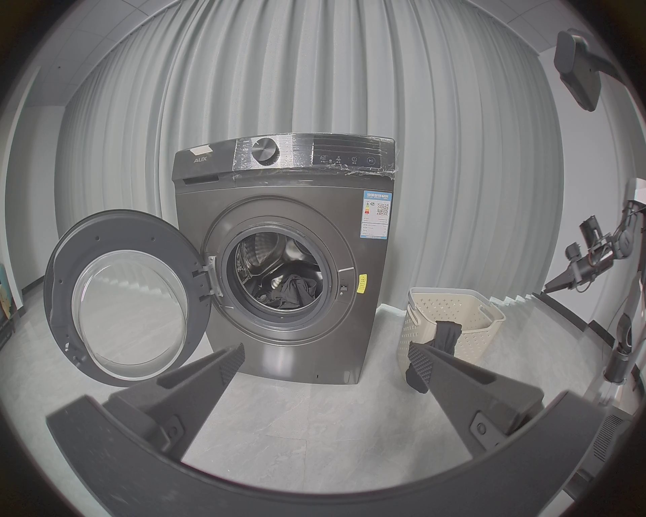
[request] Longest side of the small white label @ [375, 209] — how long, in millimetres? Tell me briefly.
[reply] The true length of the small white label @ [375, 209], not its pixel size, is 112 millimetres.
